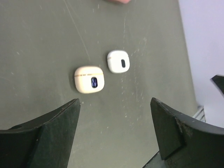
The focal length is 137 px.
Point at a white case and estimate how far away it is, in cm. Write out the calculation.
Pixel: (118, 61)
Edge pixels: (118, 50), (118, 73)
Size in the image = 73 - 50 = 23 px
Real size ≈ 4.7 cm
Depth = focal length · real size / size in the image = 137 · 4.7 / 23 = 28.0 cm
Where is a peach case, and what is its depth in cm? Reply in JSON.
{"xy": [89, 79], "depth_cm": 22.1}
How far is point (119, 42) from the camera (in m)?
0.312
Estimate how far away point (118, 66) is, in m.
0.272
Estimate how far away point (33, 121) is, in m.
0.087
